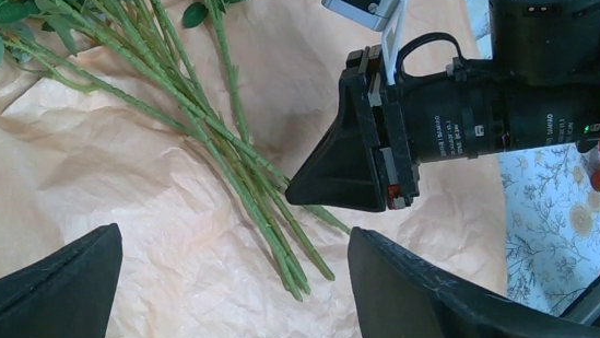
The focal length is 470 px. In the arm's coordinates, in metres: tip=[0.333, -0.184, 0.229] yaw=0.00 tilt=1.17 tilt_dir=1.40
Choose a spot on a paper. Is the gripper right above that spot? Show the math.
Paper: pixel (32, 162)
Where the gripper would land: (128, 276)
Offset right in the picture ≈ -0.071 m
Offset up in the picture ≈ 0.072 m
Picture right, in the arm's axes = (cos(yaw), sin(yaw)) = (cos(0.00), sin(0.00)) = (1.000, 0.000)
Picture up, in the arm's axes = (-sin(yaw), cos(yaw)) = (0.000, 1.000)
Move = offset right · picture right + offset up · picture up = -0.071 · (1.000, 0.000) + 0.072 · (0.000, 1.000) = (-0.071, 0.072) m
New position = tip + move = (0.333, -0.184) + (-0.071, 0.072) = (0.262, -0.112) m
Length of the move = √((-0.071)² + 0.072²) = 0.101 m
Lined up (within 0.02 m)? 0.101 ≥ 0.02, so no
